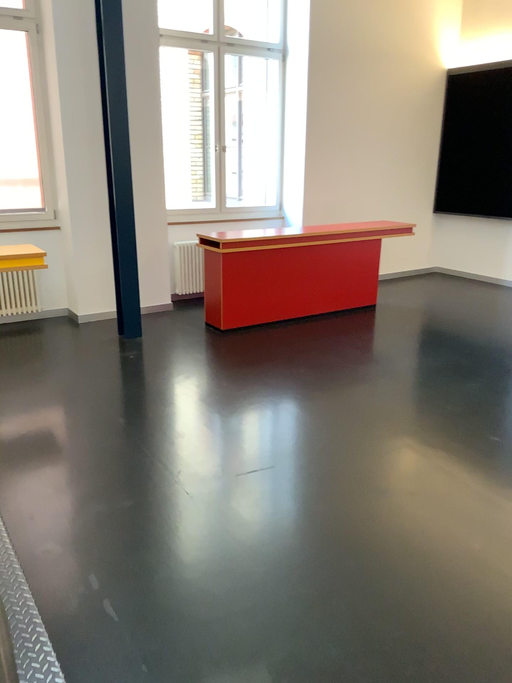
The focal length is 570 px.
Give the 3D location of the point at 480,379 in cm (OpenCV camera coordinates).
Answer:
(169, 34, 427)

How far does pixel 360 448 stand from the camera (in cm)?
323

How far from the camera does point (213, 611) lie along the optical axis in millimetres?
2051

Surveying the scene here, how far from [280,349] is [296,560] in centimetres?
269

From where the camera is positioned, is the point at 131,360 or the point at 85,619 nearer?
the point at 85,619

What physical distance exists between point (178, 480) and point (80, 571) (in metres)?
0.75

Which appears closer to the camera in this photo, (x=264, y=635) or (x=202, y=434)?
(x=264, y=635)

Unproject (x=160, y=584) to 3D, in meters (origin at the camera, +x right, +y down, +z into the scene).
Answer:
(-0.36, 0.96, 2.17)

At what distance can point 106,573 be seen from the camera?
7.27ft

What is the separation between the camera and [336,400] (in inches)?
152

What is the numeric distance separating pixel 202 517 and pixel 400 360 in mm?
2561

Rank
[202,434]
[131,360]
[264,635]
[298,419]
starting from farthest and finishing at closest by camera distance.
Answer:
[131,360] > [298,419] > [202,434] > [264,635]

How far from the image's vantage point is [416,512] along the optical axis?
2.64m

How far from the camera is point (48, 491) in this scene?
109 inches

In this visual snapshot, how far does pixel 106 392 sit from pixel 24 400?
1.77 feet

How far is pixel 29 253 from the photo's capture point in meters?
4.30

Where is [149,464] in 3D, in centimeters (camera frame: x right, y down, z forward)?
(-56, 70, 303)

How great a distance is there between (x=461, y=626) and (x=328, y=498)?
0.86 meters

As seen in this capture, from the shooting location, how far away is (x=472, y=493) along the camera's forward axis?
2787 millimetres

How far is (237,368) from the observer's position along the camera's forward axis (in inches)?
175

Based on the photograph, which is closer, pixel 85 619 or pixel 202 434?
pixel 85 619

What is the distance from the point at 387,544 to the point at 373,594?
1.05ft

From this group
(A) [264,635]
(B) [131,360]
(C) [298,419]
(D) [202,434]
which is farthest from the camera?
(B) [131,360]
